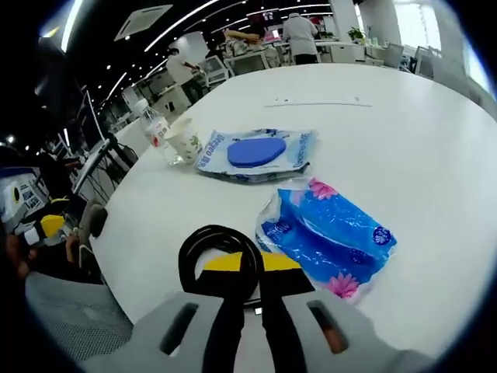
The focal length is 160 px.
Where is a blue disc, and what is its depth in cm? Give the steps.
Pixel: (249, 153)
Edge pixels: (227, 154), (284, 150)
Span in the image = √((284 - 227)² + (154 - 150)²) = 57 px
Physical span ≈ 10.0 cm
Distance from the camera = focal length · physical span / span in the image = 160 · 10.0 / 57 = 28.1 cm
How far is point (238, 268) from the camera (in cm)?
8.2
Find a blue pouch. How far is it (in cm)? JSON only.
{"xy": [340, 246], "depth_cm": 12.2}
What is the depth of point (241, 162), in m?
0.262
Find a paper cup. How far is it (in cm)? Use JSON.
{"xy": [182, 137], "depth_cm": 28.9}
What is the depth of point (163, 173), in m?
0.363
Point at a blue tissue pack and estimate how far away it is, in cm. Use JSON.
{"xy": [287, 161], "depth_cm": 23.7}
